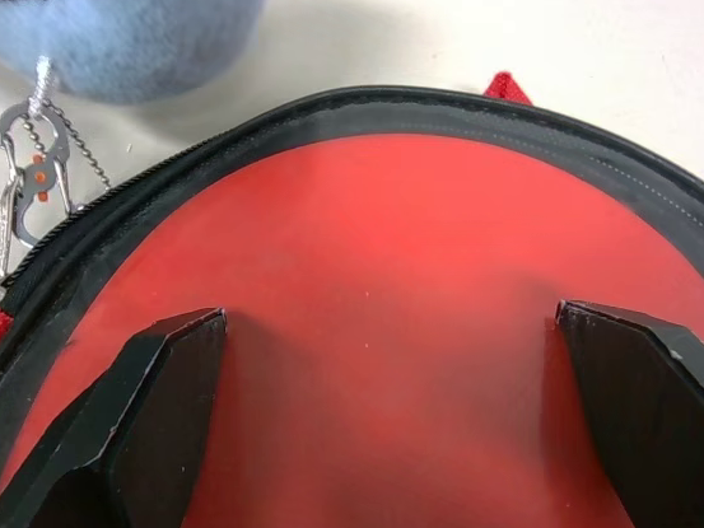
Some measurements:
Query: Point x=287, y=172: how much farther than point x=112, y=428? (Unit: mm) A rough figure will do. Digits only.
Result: 59
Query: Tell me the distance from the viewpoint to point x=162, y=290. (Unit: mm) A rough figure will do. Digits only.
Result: 105
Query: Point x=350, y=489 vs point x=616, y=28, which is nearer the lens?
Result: point x=350, y=489
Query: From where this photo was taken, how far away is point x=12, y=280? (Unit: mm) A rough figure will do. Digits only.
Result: 103
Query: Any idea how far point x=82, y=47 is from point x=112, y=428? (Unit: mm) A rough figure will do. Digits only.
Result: 87
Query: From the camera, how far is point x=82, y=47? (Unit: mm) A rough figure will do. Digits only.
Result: 107
